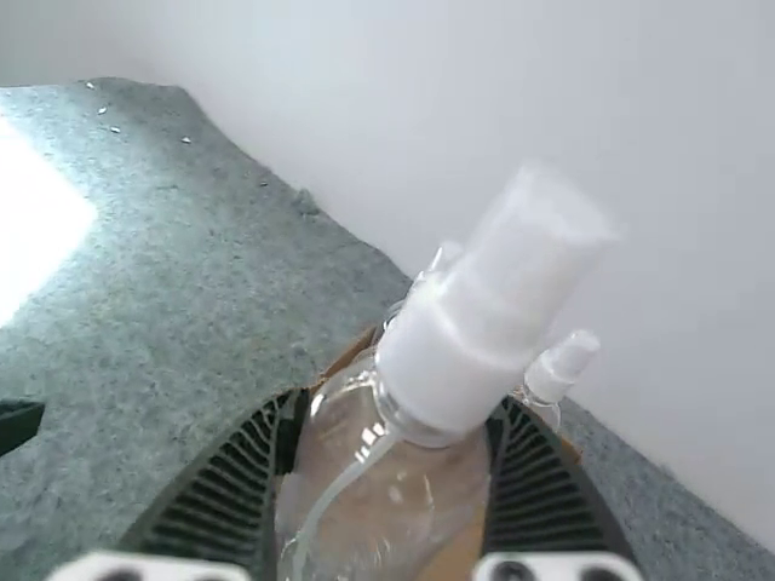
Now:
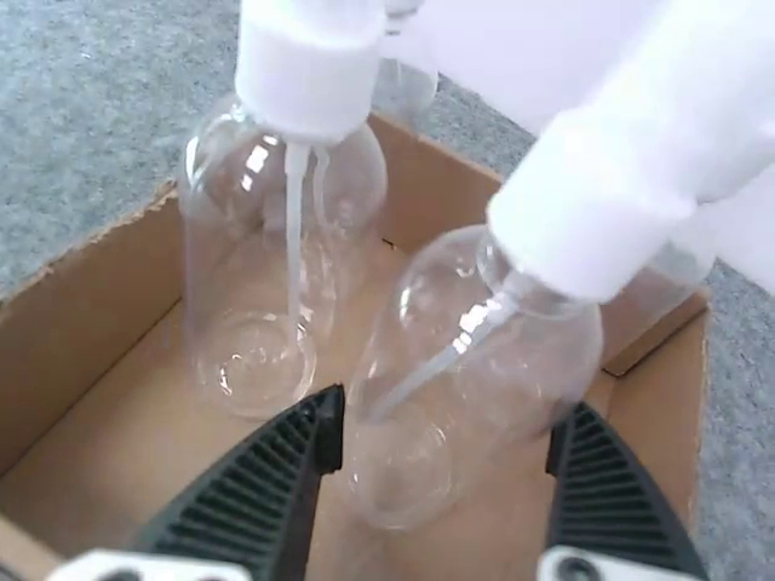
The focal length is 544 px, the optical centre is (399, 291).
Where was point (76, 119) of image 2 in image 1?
[249, 329]
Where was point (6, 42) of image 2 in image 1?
[212, 282]
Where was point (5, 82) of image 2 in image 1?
[212, 306]
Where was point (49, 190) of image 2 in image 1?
[237, 368]
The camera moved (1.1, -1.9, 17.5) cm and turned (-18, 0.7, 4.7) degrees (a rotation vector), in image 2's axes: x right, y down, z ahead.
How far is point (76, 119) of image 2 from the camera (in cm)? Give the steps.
In image 1: (249, 329)
Lens distortion: small
Corrected for the turn = (249, 329) rotated by (18, -0.7, -4.7) degrees = (235, 168)
Disparity in x = 235 - 76 = 159 px
Pixels from centre = 235 - 399 = -164 px
Depth = (focal length * move right - pixels from centre * move ahead) / disparity = (544 * 1.1 - (-164) * 17.5) / 159 = (598.4 - (-2870)) / 159 = 3468.4 / 159 = 21.8 cm
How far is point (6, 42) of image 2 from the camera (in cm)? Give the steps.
In image 1: (212, 282)
Lens distortion: small
Corrected for the turn = (212, 282) rotated by (18, -0.7, -4.7) degrees = (187, 121)
Disparity in x = 187 - 6 = 181 px
Pixels from centre = 187 - 399 = -212 px
Depth = (focal length * move right - pixels from centre * move ahead) / disparity = (544 * 1.1 - (-212) * 17.5) / 181 = (598.4 - (-3710)) / 181 = 4308.4 / 181 = 23.8 cm
